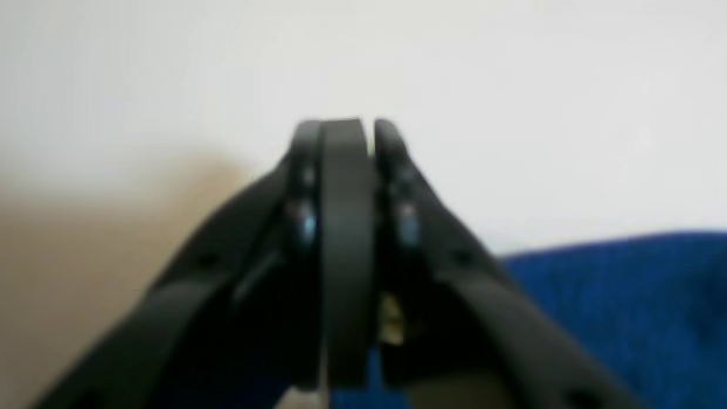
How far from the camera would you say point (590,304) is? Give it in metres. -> 0.152 m
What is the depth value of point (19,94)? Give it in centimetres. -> 20.8 cm
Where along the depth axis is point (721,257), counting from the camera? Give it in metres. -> 0.146 m
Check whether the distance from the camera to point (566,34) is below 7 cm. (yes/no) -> no
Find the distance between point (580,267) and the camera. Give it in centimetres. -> 15.3 cm
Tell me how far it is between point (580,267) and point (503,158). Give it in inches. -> 1.3 in
